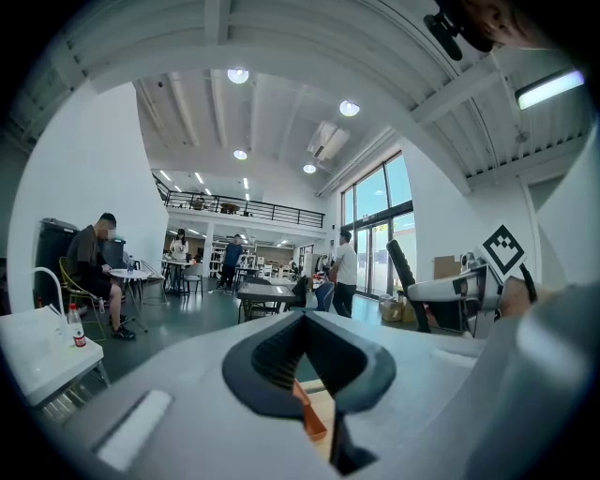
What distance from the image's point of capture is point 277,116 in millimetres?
4153

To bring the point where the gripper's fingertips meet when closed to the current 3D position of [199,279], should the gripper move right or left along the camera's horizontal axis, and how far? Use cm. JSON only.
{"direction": "left", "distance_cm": 224.5}

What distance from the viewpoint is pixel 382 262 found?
377.4 cm

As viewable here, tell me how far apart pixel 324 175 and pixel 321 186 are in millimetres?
563

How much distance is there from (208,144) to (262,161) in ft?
9.157

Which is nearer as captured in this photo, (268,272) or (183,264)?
(183,264)

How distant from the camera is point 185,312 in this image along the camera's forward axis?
1749mm

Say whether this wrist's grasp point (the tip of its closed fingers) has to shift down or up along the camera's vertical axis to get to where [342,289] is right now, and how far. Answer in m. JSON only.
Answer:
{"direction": "down", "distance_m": 0.688}

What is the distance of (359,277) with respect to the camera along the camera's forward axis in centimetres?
459.9

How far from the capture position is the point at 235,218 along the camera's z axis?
5.496 meters

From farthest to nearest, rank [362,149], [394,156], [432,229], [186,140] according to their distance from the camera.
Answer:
[186,140]
[362,149]
[394,156]
[432,229]

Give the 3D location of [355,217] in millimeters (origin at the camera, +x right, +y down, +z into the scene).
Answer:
(2090, -924, 5154)

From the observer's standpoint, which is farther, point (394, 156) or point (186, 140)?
point (186, 140)

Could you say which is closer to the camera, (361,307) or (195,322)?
(195,322)

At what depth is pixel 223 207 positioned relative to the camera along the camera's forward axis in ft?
18.851

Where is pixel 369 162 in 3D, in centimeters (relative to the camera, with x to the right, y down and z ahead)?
(227.6, -260.2, 406.1)

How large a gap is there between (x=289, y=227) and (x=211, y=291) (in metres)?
3.997

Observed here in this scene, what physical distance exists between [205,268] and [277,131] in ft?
20.307

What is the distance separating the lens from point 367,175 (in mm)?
4634

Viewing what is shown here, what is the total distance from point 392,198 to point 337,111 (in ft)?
10.935

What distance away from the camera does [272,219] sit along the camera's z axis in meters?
6.237

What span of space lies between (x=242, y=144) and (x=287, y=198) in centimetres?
332.3

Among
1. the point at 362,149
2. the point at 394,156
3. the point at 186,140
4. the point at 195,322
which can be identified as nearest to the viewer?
the point at 195,322

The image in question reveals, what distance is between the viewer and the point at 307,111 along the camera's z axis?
3.750 meters

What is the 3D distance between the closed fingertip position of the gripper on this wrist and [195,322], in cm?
233.8

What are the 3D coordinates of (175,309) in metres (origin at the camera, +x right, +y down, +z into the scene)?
(-2.045, 1.125, 1.732)

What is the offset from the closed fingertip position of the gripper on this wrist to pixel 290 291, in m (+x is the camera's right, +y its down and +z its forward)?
(-0.139, 0.558, 1.564)
